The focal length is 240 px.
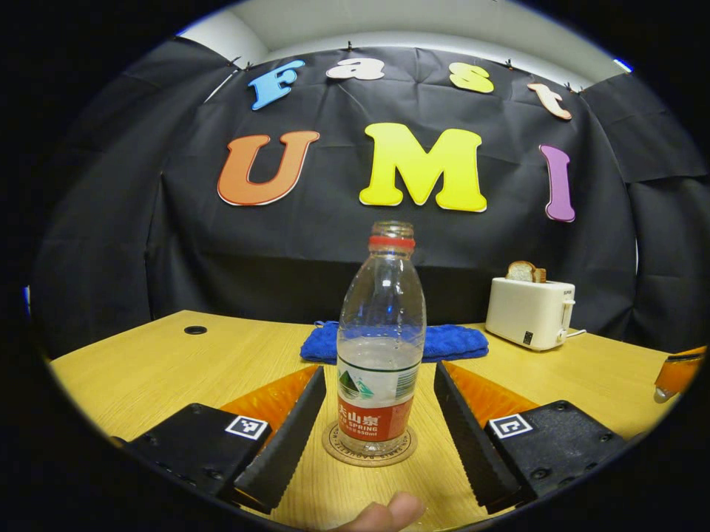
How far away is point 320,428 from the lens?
0.180 m

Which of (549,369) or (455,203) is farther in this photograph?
(455,203)

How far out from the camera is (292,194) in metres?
0.535

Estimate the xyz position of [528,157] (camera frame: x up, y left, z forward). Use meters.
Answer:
(0.394, -0.520, 0.500)

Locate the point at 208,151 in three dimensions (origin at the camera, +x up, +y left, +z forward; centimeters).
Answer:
(39.8, 47.4, 54.0)

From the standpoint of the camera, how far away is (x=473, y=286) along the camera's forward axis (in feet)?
1.759

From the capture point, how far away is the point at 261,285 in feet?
1.761

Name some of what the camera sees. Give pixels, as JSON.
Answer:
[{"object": "coaster", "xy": [370, 460]}]

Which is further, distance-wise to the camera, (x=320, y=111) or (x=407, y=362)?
(x=320, y=111)

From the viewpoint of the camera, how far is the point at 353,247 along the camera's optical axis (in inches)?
20.86

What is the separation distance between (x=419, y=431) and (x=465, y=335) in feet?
0.808

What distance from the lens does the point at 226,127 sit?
55.5 centimetres

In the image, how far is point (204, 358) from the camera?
0.296 meters

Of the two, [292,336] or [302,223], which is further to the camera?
[302,223]

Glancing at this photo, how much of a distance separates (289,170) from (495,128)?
0.641 metres

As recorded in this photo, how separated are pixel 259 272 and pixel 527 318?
60.1 cm

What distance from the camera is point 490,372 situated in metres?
0.283

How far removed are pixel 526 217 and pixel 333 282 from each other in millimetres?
559
